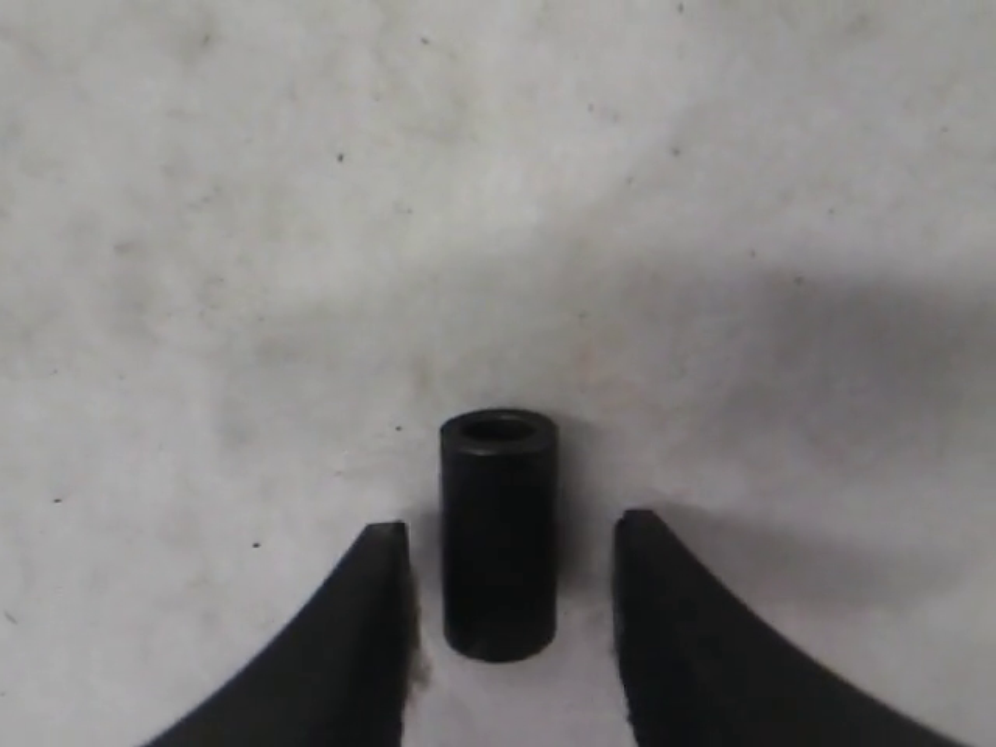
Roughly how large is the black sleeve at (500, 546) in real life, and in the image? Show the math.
Real span ~ 3.5 cm
Opposite edges: (500, 410), (500, 662)
Span in pixels = 662 - 410 = 252 px
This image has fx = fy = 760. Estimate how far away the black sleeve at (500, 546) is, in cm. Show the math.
Depth = focal length * real span / span in pixels = 760 * 3.5 / 252 = 10.6 cm
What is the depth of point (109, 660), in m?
0.138
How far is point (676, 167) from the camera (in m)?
0.105
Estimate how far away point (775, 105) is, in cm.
10.2
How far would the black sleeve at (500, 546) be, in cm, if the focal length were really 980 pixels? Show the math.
Depth = focal length * real span / span in pixels = 980 * 3.5 / 252 = 13.6 cm
